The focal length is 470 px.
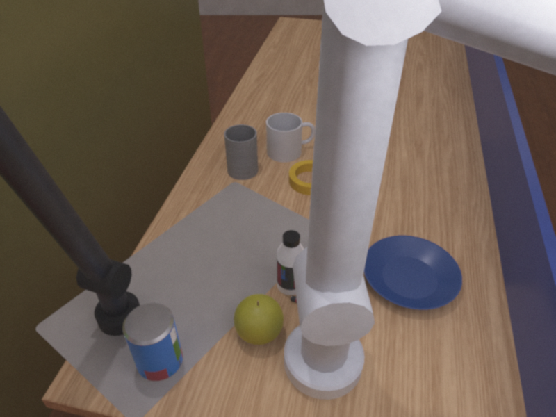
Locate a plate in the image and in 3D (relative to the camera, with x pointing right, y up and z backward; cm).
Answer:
(413,272), at (25.9, -12.3, -89.7)

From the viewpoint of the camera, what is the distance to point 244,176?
43.66 inches

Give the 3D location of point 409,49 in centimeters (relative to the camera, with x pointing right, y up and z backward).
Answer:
(47.1, 56.7, -167.6)

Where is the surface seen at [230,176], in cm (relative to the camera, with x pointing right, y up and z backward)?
(-11.4, 7.8, -112.5)

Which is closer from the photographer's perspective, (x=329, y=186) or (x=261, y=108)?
(x=329, y=186)

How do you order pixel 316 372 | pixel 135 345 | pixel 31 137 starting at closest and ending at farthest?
pixel 135 345 → pixel 316 372 → pixel 31 137

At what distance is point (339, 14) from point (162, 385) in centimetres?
61.4

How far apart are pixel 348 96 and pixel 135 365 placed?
0.554 m

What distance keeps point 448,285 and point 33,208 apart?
692 mm

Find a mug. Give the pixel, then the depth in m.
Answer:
(241, 151), 1.062 m

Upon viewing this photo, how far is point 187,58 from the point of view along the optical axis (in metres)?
1.945

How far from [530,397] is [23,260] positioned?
1.106 metres

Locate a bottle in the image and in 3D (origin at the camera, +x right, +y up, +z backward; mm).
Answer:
(287, 261), at (16, -91, -803)

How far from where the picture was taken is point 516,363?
0.761m

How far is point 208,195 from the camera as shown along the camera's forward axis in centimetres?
107.4

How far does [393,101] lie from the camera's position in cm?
42.6

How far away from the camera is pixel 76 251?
0.646m

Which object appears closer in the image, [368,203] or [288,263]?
[368,203]

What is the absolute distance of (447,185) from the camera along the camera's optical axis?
3.610 feet

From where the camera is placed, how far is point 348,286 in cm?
57.7
